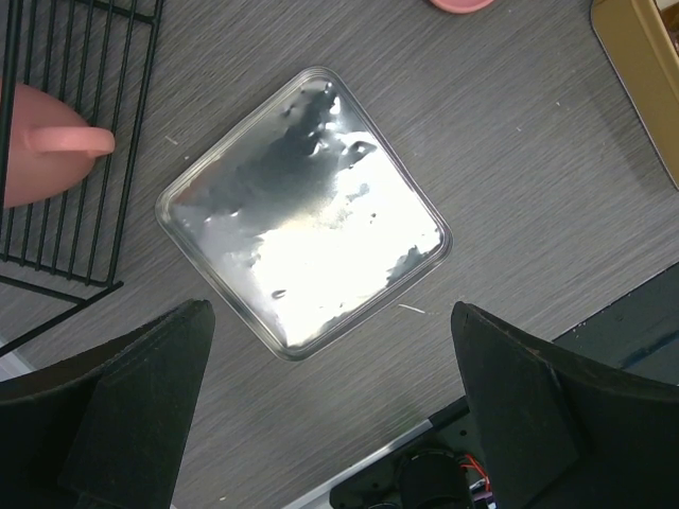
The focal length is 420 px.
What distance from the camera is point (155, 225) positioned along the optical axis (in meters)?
0.349

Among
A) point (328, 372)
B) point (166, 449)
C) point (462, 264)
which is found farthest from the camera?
point (328, 372)

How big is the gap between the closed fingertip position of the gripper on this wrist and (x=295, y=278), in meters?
0.211

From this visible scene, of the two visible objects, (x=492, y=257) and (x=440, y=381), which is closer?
(x=492, y=257)

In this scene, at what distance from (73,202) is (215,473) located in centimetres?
28.6

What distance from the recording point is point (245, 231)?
34.8 cm

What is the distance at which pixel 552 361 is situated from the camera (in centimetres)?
8.9

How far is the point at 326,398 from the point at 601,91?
34.4cm

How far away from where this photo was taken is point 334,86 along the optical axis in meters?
0.318

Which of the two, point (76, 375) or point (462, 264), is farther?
point (462, 264)

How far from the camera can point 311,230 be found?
347 mm

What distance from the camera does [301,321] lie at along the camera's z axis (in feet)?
1.206

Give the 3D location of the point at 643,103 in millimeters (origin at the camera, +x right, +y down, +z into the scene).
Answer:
(226, -114, 307)

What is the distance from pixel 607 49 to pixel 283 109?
9.70 inches

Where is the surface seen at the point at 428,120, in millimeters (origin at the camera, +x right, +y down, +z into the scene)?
(69, -107, 325)

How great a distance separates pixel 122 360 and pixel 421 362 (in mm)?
321

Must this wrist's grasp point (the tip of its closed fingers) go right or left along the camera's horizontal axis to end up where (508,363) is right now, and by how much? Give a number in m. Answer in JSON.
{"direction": "right", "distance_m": 0.045}

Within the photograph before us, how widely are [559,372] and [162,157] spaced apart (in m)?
0.331

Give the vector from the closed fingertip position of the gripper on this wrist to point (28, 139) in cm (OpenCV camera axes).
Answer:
(-17.1, -8.4, 8.0)

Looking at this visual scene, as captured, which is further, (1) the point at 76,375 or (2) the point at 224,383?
(2) the point at 224,383

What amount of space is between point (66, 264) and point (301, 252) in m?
0.202

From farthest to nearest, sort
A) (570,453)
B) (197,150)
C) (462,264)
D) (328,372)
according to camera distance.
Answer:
(328,372), (462,264), (197,150), (570,453)

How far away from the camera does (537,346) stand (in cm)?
9.9

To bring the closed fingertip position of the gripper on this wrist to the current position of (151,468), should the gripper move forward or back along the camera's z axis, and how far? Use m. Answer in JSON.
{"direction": "back", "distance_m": 0.049}

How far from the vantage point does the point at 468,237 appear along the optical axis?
0.348 meters

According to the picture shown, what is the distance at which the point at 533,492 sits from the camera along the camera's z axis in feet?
0.293

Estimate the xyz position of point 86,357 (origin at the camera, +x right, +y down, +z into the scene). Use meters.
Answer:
(-0.055, 0.022, 0.090)
